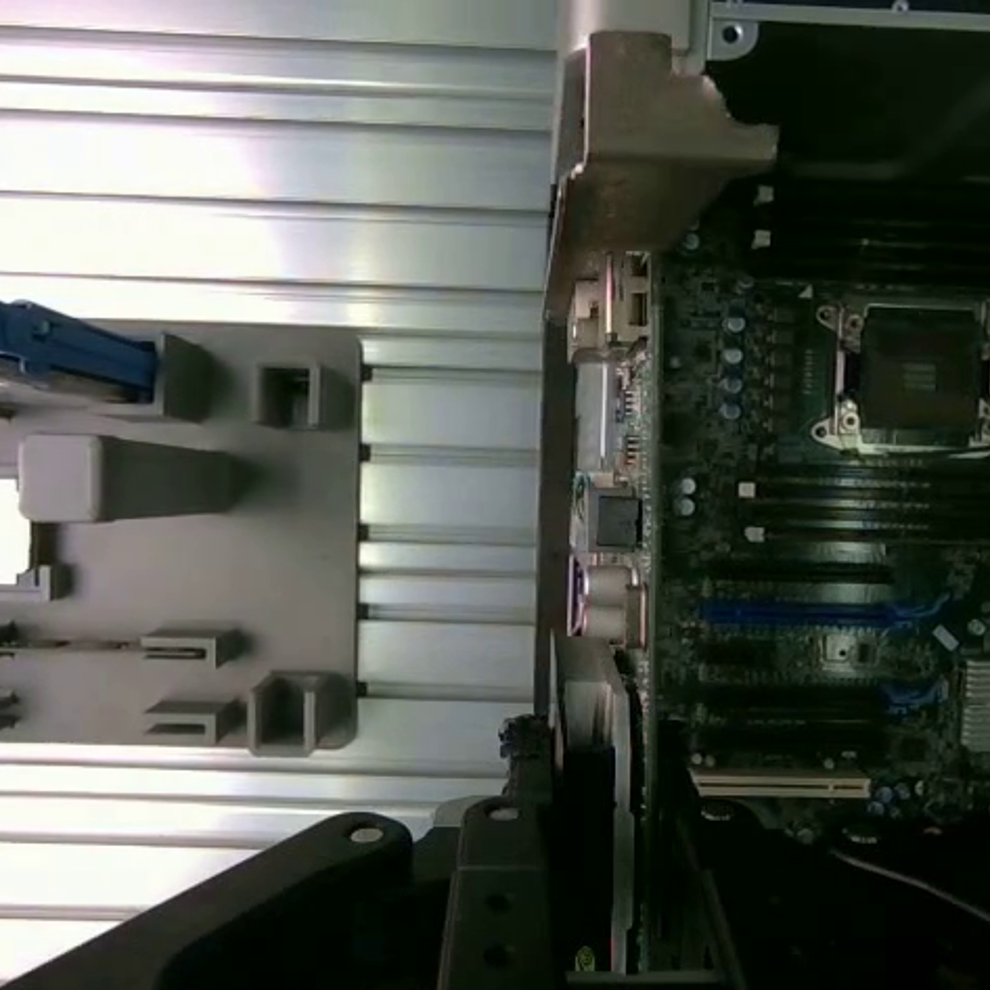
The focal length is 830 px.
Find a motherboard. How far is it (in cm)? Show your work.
Location: (915, 430)
Opposite edges: (913, 820), (930, 192)
Size in pixels = √((930 - 913)² + (820 - 192)²) = 628 px
Physical size ≈ 30.5 cm
Depth = focal length × physical size / size in pixels = 830 × 30.5 / 628 = 40.3 cm
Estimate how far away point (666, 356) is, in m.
0.392
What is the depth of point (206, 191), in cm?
40.5
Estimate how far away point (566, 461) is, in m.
0.394
